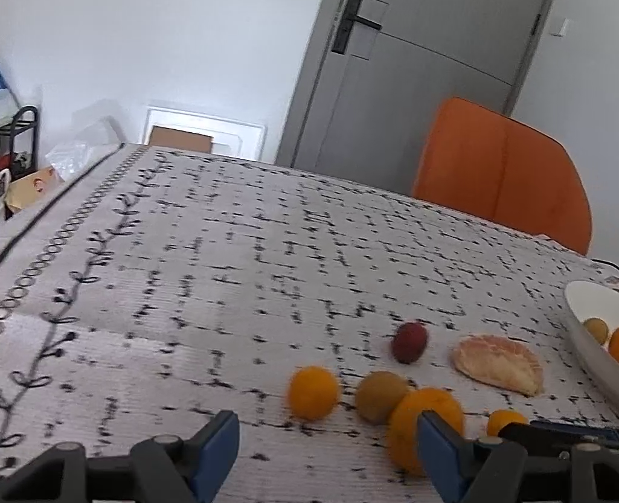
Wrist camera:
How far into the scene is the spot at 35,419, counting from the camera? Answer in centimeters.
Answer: approximately 15.2 centimeters
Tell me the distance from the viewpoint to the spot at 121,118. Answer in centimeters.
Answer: approximately 164.4 centimeters
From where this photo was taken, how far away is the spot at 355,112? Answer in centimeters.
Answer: approximately 172.5 centimeters
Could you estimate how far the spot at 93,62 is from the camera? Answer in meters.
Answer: approximately 1.528 meters
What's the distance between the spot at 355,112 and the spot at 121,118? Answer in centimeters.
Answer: approximately 92.9 centimeters
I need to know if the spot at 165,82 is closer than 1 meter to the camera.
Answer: no
